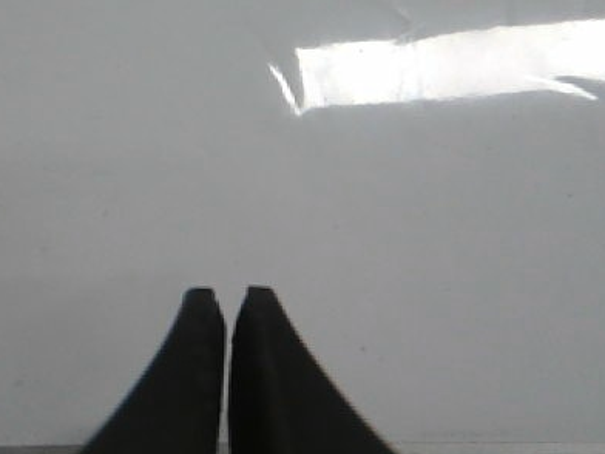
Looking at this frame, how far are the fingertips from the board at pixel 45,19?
3.7 inches
